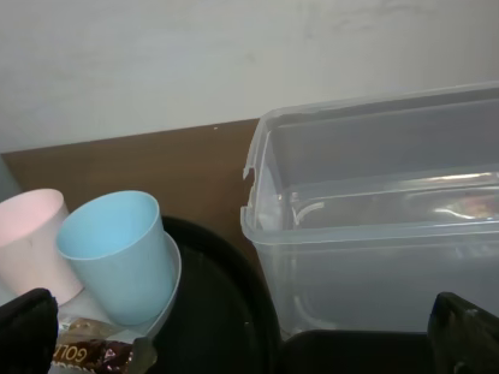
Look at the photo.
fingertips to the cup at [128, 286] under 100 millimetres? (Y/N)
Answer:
N.
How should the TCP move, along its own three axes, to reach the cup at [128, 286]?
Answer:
80 millimetres left / 118 millimetres down / 140 millimetres forward.
